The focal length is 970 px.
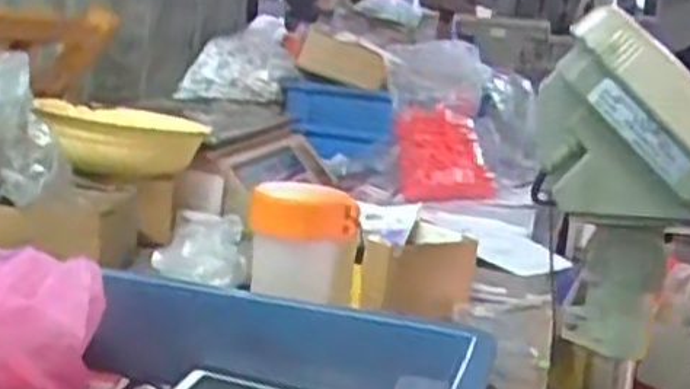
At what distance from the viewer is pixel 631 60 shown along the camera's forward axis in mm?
607

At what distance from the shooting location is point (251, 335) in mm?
603

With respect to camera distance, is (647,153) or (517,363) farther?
(517,363)

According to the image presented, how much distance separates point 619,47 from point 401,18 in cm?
158.5

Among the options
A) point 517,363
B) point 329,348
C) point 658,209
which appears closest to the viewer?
point 329,348

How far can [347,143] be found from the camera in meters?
1.563

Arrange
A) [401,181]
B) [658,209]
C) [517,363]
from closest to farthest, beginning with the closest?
[658,209] → [517,363] → [401,181]

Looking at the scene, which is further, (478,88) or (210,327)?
(478,88)

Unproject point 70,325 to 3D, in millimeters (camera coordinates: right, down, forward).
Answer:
(-137, 66, 480)

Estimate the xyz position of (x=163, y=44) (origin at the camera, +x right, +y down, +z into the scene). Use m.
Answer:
(-0.289, -0.239, 1.528)

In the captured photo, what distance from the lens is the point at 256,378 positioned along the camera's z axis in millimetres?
606

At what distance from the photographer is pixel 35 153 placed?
32.60 inches

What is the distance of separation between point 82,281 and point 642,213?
37.7cm

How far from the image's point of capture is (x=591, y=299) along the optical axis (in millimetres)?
774

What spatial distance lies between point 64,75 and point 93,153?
41.0cm

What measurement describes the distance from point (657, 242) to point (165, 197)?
1.689ft

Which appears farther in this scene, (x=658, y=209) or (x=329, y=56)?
(x=329, y=56)

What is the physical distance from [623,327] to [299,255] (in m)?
0.277

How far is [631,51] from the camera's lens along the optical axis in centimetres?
60.6

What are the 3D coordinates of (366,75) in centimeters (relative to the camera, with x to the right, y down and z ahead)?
(3.5, -19.8, 160.7)

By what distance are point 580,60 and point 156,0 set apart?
955mm

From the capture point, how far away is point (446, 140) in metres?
1.328

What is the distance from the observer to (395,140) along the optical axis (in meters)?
1.381
